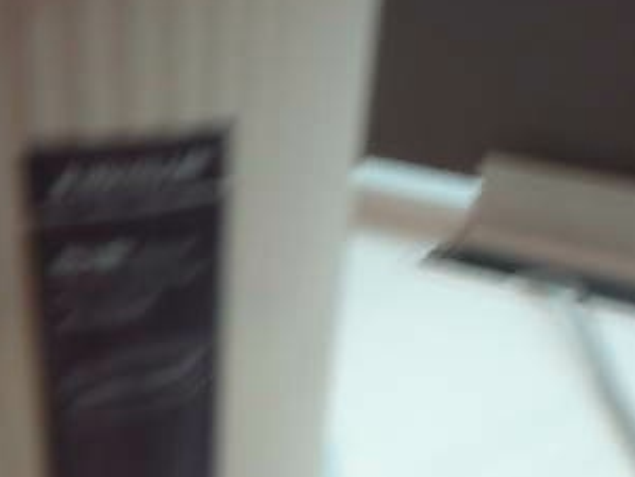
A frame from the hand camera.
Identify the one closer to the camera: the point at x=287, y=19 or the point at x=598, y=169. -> Pretty sure it's the point at x=287, y=19.
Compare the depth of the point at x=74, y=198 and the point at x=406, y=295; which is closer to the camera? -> Pretty sure it's the point at x=74, y=198.
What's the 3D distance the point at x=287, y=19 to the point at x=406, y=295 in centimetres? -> Best guess: 42.0 cm.
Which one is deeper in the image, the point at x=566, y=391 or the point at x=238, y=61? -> The point at x=566, y=391, by depth.
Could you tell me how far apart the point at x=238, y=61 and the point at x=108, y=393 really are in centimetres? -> Best guess: 7.9 cm.
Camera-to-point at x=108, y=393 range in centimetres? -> Approximately 21.9 cm.
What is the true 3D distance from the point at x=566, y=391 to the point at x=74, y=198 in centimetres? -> Just about 36.2 cm.
